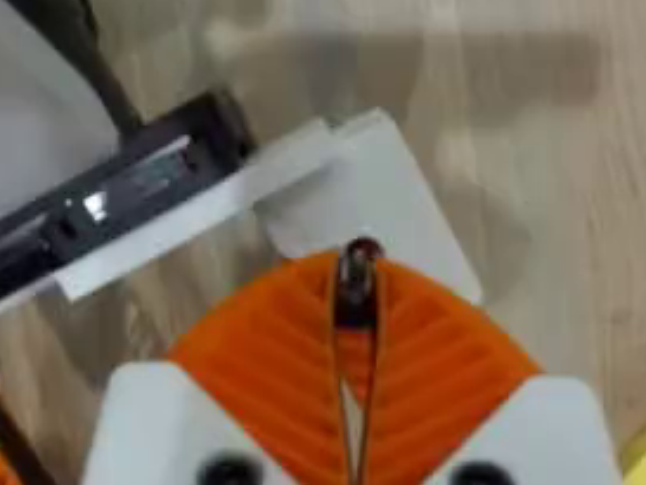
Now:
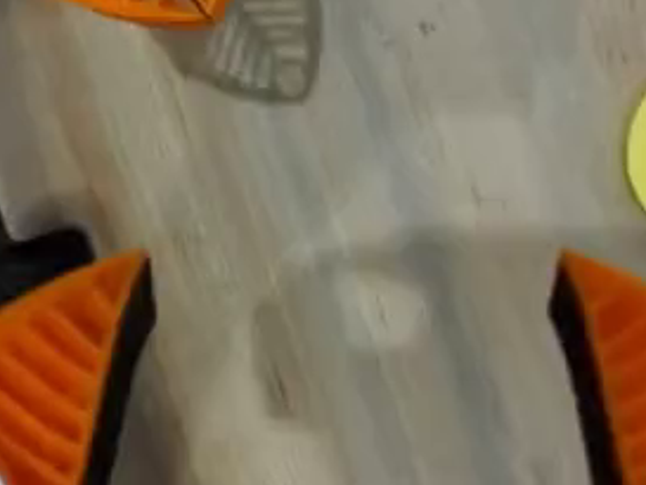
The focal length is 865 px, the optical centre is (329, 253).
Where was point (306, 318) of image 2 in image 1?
out of view
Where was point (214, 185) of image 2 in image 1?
hidden
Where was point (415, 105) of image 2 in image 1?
hidden
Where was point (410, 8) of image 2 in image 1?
hidden
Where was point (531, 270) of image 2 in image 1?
out of view
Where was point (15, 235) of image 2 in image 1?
out of view
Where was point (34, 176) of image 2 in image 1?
out of view
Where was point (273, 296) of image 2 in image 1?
out of view
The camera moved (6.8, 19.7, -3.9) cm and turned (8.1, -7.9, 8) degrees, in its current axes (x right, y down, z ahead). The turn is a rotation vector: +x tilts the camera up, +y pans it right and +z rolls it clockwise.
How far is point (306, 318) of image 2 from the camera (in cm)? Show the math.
In image 1: out of view, so can't triangulate
Depth ≈ 44.3 cm
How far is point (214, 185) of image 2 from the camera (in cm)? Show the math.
In image 1: hidden, so can't triangulate
Depth ≈ 44.4 cm
